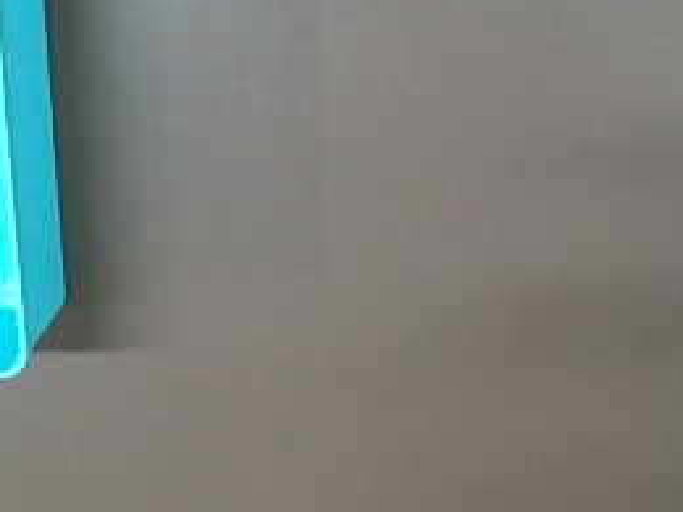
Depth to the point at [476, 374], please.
about 63.7 cm

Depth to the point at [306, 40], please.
about 59.7 cm

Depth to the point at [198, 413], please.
about 65.0 cm

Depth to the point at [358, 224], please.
about 61.9 cm

